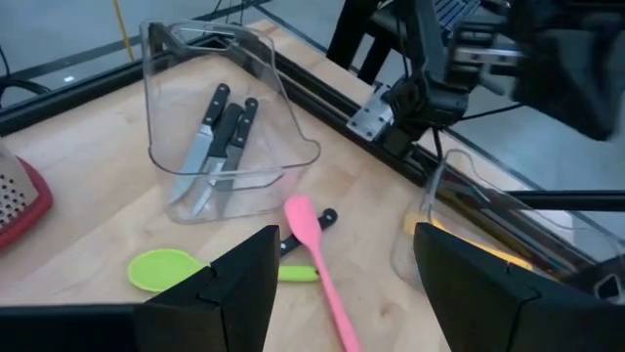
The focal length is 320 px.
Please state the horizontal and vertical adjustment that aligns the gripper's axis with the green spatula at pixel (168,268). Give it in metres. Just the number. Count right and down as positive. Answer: -0.156, +0.134
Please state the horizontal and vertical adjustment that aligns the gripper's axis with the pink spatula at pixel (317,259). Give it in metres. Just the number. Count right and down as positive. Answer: -0.008, +0.156
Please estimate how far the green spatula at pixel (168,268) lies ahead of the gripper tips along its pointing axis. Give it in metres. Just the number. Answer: 0.166
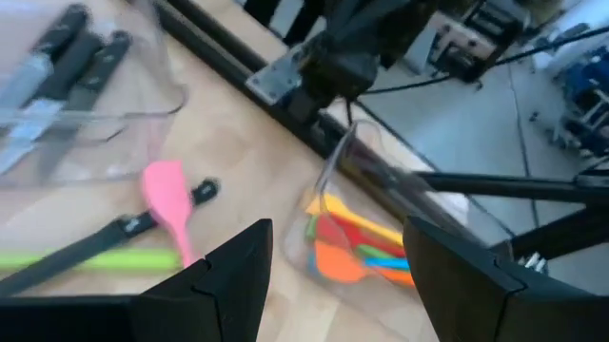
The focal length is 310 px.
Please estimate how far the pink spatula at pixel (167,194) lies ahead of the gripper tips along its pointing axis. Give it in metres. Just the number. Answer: 0.162
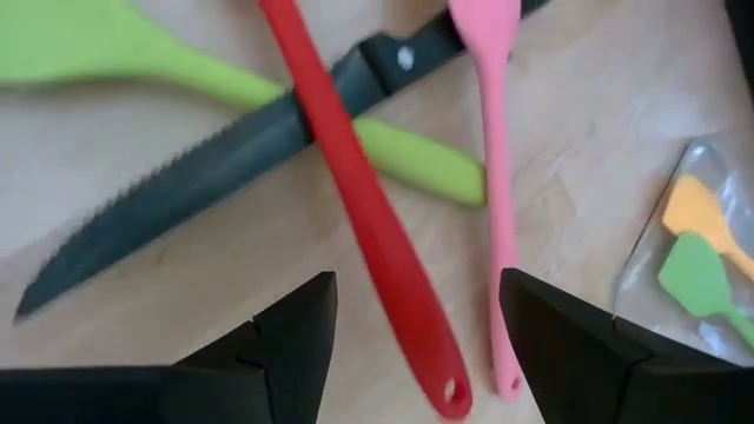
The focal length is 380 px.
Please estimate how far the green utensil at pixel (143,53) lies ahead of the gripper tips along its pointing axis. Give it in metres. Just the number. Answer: 0.010
